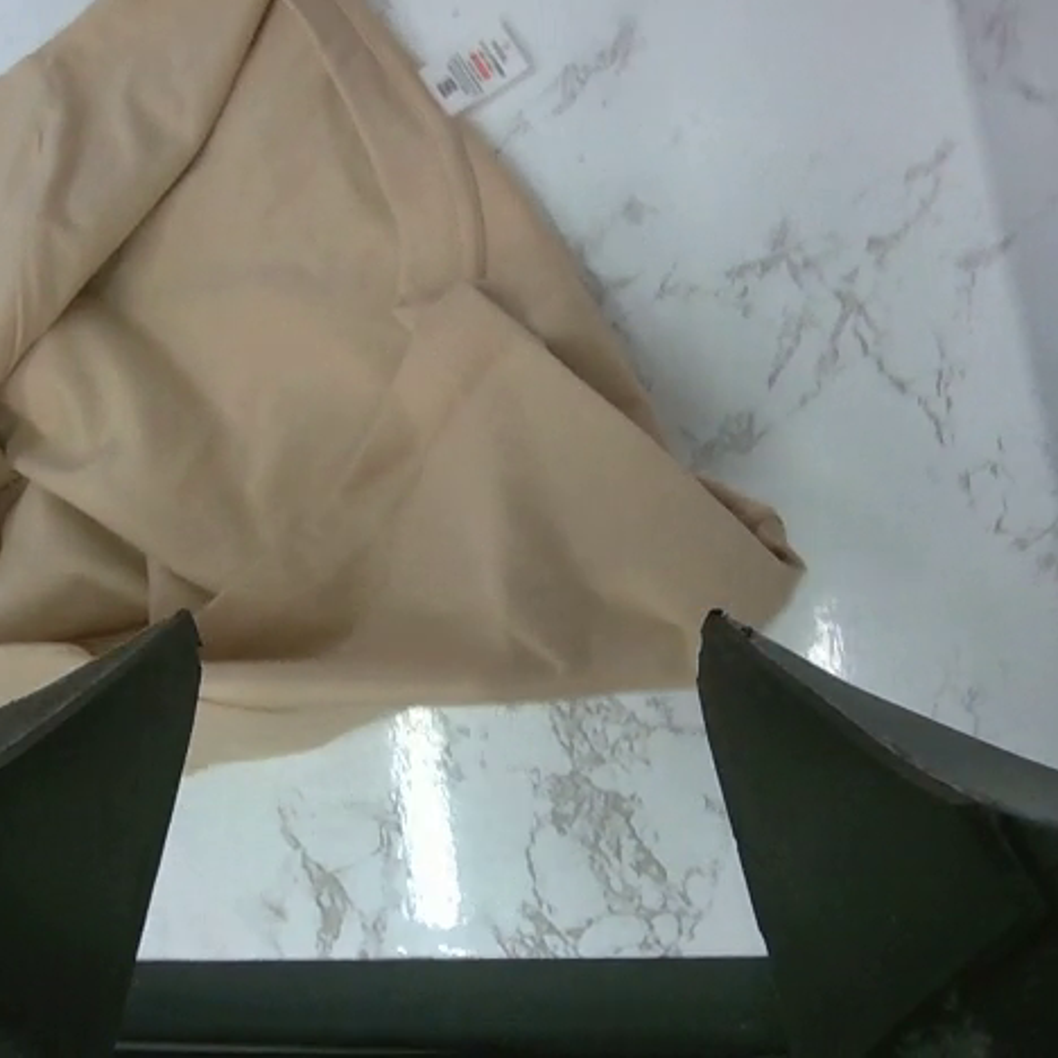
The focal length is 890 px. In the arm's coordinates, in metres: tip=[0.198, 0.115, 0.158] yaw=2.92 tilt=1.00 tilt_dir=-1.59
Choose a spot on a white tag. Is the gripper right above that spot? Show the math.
White tag: at (493, 62)
Going straight down, the gripper lands at: (565, 626)
Error right in the image ≈ -0.026 m
Error up in the image ≈ 0.199 m
Image right, in the arm's axes = (cos(yaw), sin(yaw)) = (cos(2.92), sin(2.92)) = (-0.976, 0.220)
Image up, in the arm's axes = (-sin(yaw), cos(yaw)) = (-0.220, -0.976)
Move = error right · image right + error up · image up = -0.026 · (-0.976, 0.220) + 0.199 · (-0.220, -0.976) = (-0.018, -0.200) m
Target = tip + move = (0.198, 0.115) + (-0.018, -0.200) = (0.180, -0.085) m
Length of the move = √((-0.018)² + (-0.200)²) = 0.201 m
Lined up (within 0.02 m)? 0.201 ≥ 0.02, so no
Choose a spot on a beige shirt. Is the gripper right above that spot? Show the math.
Beige shirt: at (193, 324)
Going straight down, the gripper lands at: (565, 626)
Error right in the image ≈ -0.147 m
Error up in the image ≈ 0.115 m
Image right, in the arm's axes = (cos(yaw), sin(yaw)) = (cos(2.92), sin(2.92)) = (-0.976, 0.220)
Image up, in the arm's axes = (-sin(yaw), cos(yaw)) = (-0.220, -0.976)
Move = error right · image right + error up · image up = -0.147 · (-0.976, 0.220) + 0.115 · (-0.220, -0.976) = (0.118, -0.145) m
Target = tip + move = (0.198, 0.115) + (0.118, -0.145) = (0.316, -0.030) m
Length of the move = √(0.118² + (-0.145)²) = 0.187 m
Lined up (within 0.02 m)? 0.187 ≥ 0.02, so no
